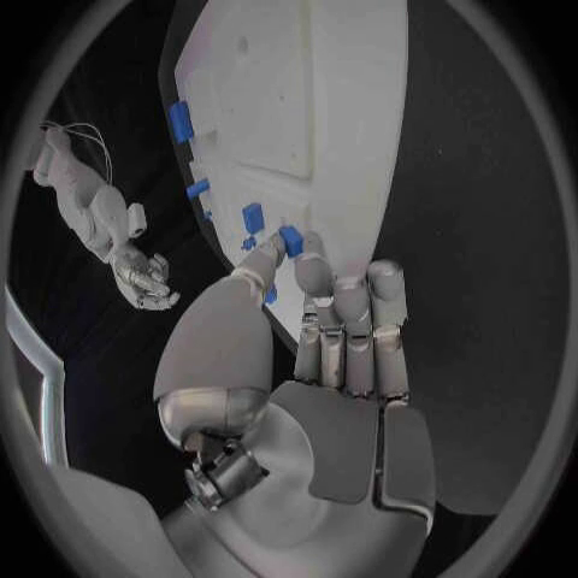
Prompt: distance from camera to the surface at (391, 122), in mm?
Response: Around 59 mm.

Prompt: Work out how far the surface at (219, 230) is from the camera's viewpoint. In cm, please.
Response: Its depth is about 33 cm.

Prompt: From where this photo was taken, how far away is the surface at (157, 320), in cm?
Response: Roughly 77 cm from the viewpoint.

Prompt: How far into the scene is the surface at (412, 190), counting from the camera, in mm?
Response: Approximately 74 mm.

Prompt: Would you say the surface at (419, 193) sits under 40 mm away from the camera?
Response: no

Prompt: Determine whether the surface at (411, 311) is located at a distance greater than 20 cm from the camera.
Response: no

